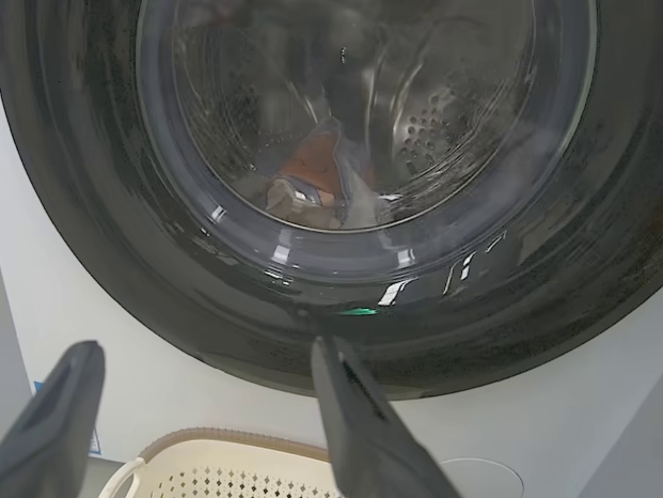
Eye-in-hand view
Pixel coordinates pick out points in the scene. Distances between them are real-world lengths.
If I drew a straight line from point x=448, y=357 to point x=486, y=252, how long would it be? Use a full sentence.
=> The real-world distance between point x=448, y=357 and point x=486, y=252 is approximately 0.078m.
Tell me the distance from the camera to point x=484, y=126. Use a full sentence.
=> Measured from the camera, point x=484, y=126 is 0.362m away.
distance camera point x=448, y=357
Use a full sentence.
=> Seen from the camera, point x=448, y=357 lies at a depth of 0.387m.
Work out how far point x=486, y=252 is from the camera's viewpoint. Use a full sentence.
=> The camera is separated from point x=486, y=252 by 0.374m.
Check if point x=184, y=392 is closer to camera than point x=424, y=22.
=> No
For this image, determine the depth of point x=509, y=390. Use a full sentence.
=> Point x=509, y=390 sits 0.453m from the camera.
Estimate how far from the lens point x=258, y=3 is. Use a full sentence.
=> Relative to the camera, point x=258, y=3 sits at a depth of 0.328m.
